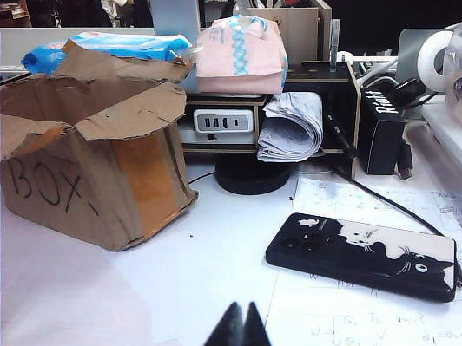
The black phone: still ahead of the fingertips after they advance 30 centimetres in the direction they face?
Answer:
no
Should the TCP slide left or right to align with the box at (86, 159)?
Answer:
Looks like left.
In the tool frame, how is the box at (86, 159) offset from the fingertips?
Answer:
It's 16.7 centimetres to the left, 10.3 centimetres down and 22.6 centimetres forward.
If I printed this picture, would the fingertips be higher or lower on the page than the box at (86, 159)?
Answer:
In the picture, the fingertips appear lower than the box at (86, 159).
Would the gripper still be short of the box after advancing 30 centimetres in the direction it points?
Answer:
no
